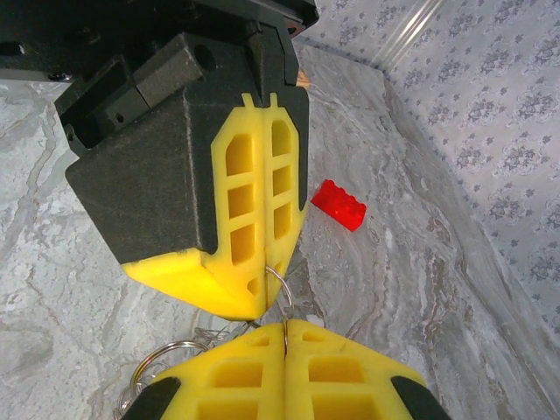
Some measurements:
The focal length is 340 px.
Can you tell if the surface at (171, 348) is more than 30 cm away from the camera? Answer yes or no. Answer: no
between the surface at (176, 351) and the surface at (302, 159) which is further from camera Answer: the surface at (176, 351)
Which of the surface at (113, 276) and the surface at (172, 250) is the camera farther from? Answer: the surface at (113, 276)
Tell me the distance between the camera and the surface at (94, 134). Answer: ~10.6 cm
How far are the surface at (263, 194) and the surface at (171, 348) from each other? Answer: ~19.2 cm
distance from camera to the surface at (263, 194)? Answer: ~9.4 cm
Report the point-to-point distance between the surface at (94, 134) and the surface at (172, 250). Answer: ~5.2 cm
